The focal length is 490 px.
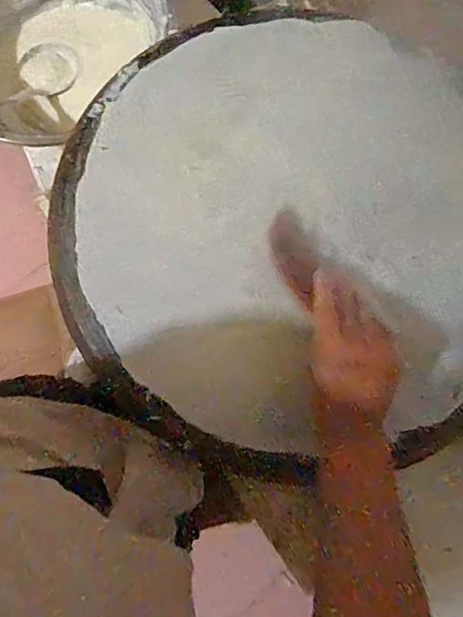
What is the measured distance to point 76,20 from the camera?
2.814 feet

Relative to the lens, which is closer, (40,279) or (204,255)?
(204,255)

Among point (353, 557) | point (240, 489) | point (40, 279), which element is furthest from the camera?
point (40, 279)

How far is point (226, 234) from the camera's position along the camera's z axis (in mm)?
535

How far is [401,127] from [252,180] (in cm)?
18.9

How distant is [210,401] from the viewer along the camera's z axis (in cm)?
52.2

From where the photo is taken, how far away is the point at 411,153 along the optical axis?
22.31 inches

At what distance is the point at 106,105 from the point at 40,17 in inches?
19.65

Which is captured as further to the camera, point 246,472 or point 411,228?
point 411,228

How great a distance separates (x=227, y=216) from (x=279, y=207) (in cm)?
5.8

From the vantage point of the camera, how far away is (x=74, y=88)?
2.769ft

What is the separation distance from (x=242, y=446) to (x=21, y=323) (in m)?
1.014

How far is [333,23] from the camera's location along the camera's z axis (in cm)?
56.4

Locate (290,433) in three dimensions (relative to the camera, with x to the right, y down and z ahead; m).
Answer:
(0.055, 0.116, 0.509)

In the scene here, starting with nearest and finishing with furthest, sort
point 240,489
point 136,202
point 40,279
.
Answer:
point 240,489, point 136,202, point 40,279

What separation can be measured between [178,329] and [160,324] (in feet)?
0.066

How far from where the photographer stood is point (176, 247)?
0.539 meters

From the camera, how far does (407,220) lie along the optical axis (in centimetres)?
55.8

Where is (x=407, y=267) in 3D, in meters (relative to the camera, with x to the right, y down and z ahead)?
(0.186, -0.046, 0.544)

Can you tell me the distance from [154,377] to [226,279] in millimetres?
126

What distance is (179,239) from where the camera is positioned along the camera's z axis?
0.540 meters

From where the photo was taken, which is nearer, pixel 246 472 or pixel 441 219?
pixel 246 472

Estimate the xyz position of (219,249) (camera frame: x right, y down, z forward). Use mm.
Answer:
(-13, -66, 533)
